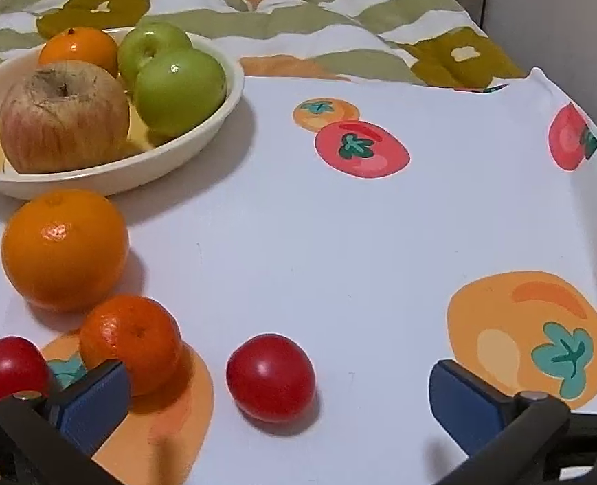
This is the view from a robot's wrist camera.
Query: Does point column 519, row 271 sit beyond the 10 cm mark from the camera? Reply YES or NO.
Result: YES
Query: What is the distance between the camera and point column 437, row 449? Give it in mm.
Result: about 184 mm
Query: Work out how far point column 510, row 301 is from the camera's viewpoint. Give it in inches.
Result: about 9.4 in
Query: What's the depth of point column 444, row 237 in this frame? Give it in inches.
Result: about 10.6 in
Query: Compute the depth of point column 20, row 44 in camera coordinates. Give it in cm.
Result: about 83.1 cm
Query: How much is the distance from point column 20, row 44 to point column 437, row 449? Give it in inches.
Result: about 38.9 in
